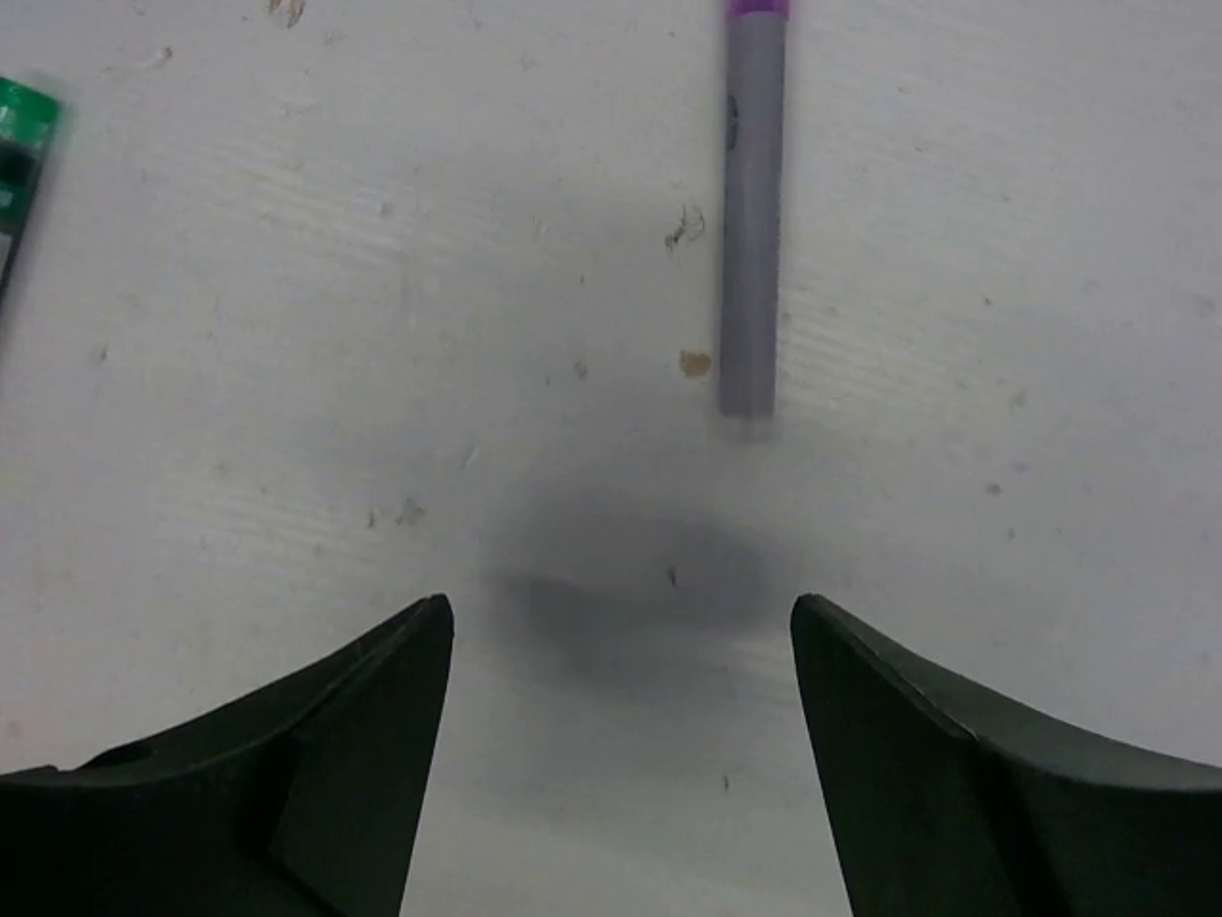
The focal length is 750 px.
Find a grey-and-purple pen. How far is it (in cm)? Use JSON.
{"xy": [760, 182], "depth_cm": 14.5}
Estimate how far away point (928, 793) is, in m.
0.080
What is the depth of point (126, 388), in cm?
16.0
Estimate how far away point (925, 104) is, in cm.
14.8
